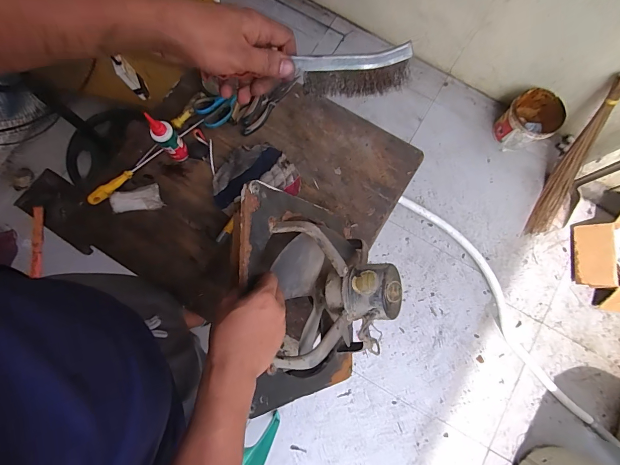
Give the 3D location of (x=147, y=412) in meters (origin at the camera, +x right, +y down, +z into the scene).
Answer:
(-0.170, 0.189, 0.360)

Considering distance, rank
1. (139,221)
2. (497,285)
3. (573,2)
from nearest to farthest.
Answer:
(139,221), (573,2), (497,285)

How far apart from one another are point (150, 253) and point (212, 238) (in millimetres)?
133

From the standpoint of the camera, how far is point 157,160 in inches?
30.22

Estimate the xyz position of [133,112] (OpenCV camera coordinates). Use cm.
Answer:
(-77.0, -52.4, 149.2)

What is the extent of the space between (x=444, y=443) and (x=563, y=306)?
0.859 meters

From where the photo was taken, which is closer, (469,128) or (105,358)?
(105,358)

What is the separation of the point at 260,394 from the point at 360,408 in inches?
40.21

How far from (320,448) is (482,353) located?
848 mm

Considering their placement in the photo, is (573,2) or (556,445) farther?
(556,445)

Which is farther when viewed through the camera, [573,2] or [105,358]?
[573,2]

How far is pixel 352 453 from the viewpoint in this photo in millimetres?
1296

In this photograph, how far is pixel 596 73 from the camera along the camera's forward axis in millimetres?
1300

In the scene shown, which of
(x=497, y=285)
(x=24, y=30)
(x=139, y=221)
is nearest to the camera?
(x=24, y=30)

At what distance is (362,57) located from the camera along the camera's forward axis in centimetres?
37.4

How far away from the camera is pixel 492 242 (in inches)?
57.56

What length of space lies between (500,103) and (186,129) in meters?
1.463

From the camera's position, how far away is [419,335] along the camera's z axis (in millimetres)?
1375

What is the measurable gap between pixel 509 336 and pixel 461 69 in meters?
1.243

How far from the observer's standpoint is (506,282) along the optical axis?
1.656 meters

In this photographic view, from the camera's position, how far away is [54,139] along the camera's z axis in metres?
1.506

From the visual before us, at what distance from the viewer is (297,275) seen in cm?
50.7

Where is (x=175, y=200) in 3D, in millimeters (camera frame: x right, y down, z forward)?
(-294, -70, 747)
